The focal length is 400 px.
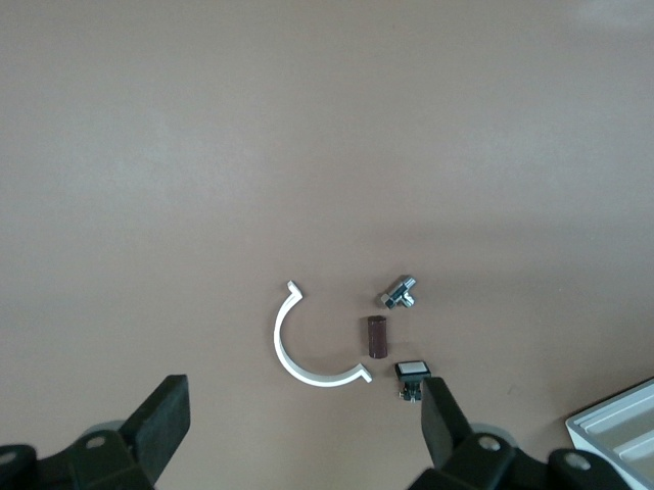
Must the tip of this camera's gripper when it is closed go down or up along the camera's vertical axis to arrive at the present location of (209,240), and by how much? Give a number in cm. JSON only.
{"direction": "up", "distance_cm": 7.6}

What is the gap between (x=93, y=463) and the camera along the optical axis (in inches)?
3.87

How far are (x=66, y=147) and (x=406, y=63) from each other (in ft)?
1.65

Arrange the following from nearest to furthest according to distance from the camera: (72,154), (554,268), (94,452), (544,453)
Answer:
1. (94,452)
2. (72,154)
3. (554,268)
4. (544,453)

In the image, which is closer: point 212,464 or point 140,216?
point 140,216

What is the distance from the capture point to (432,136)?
1.947 ft

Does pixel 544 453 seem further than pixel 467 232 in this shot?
Yes

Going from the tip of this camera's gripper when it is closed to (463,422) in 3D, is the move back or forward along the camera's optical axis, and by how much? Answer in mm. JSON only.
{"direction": "back", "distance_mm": 46}

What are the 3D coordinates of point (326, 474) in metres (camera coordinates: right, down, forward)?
(-0.006, 0.376, 0.657)

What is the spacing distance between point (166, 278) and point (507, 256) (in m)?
0.53

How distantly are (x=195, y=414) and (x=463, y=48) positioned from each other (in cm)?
69.7

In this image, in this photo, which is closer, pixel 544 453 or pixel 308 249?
pixel 308 249

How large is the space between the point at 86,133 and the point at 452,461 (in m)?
0.63

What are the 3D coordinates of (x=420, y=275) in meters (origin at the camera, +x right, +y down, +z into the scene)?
(0.142, 0.040, 0.622)

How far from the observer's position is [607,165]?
2.031ft

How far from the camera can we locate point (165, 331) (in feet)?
1.99

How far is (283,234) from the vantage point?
23.57 inches

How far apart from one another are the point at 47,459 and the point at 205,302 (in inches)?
20.23

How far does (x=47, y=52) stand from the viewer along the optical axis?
1.776ft

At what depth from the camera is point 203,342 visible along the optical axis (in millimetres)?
613

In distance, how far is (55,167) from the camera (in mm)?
563

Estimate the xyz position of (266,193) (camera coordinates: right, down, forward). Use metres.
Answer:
(-0.095, -0.083, 0.588)

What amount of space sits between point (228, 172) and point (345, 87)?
0.694 ft

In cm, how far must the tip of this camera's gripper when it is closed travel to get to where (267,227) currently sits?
45.0

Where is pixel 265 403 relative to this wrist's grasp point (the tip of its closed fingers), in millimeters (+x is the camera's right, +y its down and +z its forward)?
(-94, 186, 469)

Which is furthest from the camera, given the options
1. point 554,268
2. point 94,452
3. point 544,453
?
point 544,453

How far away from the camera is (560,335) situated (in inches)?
25.77
